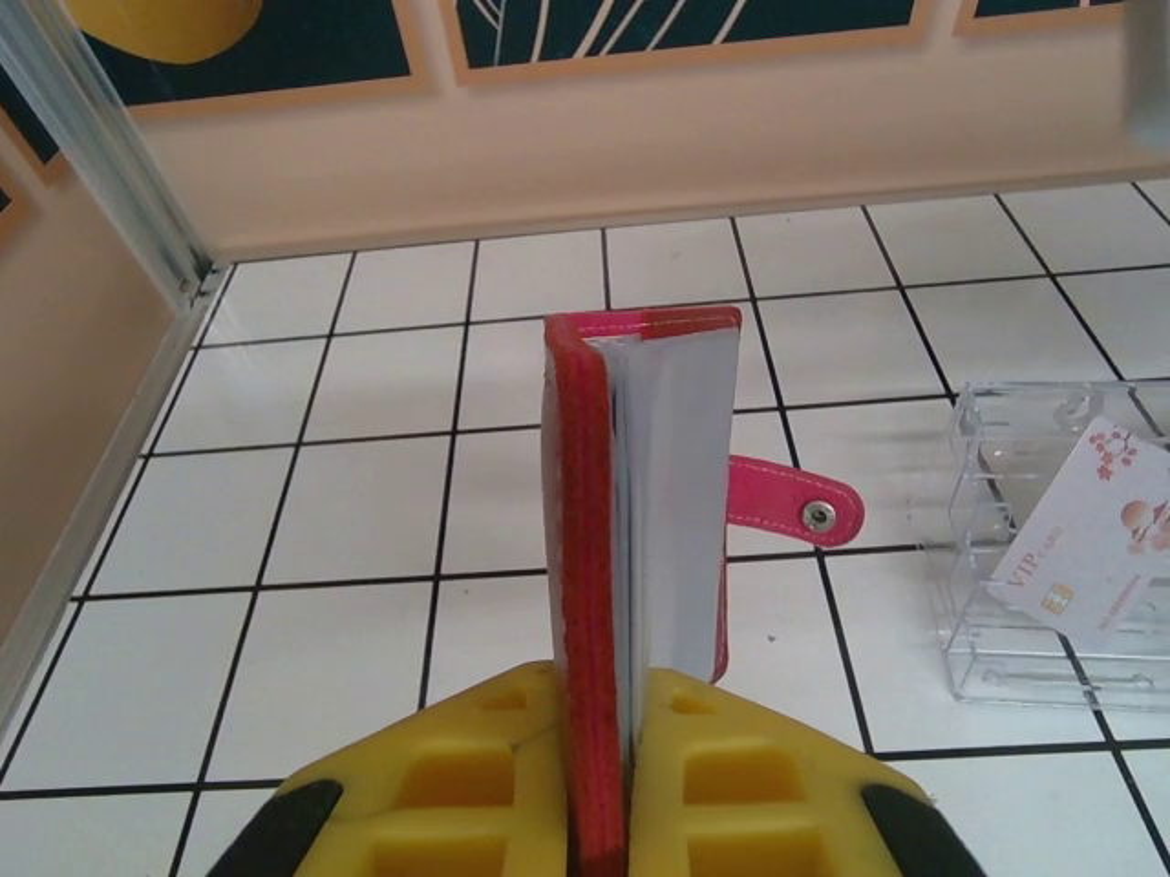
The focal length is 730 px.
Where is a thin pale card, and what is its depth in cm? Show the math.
Location: (1079, 567)
Endpoints: (1046, 625), (1156, 448)
Size in the image = √((1156 - 1046)² + (625 - 448)²) = 208 px
Physical size ≈ 8.5 cm
Depth = focal length × physical size / size in the image = 730 × 8.5 / 208 = 29.8 cm
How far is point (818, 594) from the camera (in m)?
0.36
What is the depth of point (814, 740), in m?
0.07
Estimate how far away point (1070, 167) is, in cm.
56.8
